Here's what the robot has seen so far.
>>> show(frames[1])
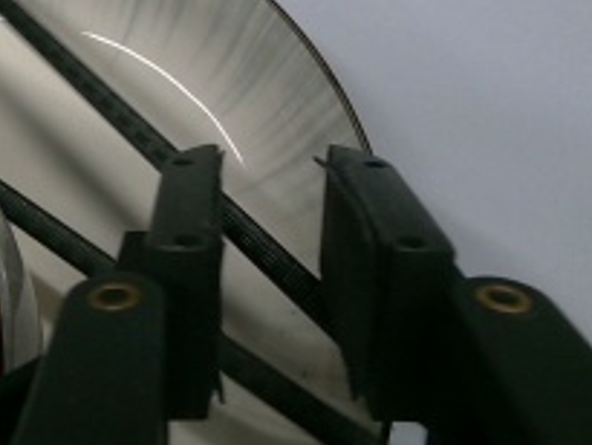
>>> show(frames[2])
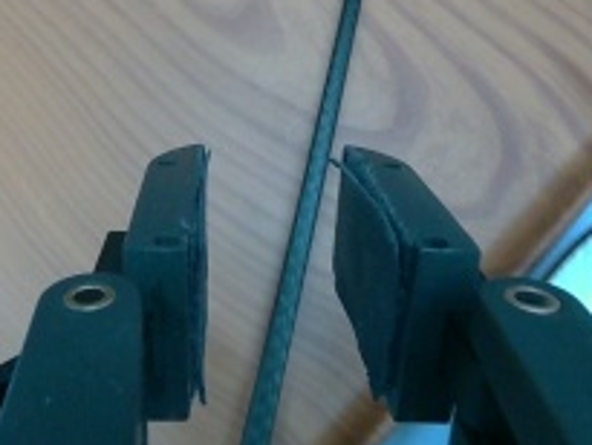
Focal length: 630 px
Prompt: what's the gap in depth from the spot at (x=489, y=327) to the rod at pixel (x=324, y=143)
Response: 3.9 inches

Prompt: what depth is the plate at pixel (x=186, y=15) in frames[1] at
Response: 5.3 inches

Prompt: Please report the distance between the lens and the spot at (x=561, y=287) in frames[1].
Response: 6.0 inches

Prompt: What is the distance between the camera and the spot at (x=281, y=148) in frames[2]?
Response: 6.6 inches

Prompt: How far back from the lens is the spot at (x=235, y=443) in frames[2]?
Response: 5.6 inches

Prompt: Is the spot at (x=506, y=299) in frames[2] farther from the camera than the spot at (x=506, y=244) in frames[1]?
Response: no

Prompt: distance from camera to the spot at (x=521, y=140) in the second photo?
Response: 7.0 inches

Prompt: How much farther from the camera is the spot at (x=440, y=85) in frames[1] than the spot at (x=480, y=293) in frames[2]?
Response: 3.4 inches

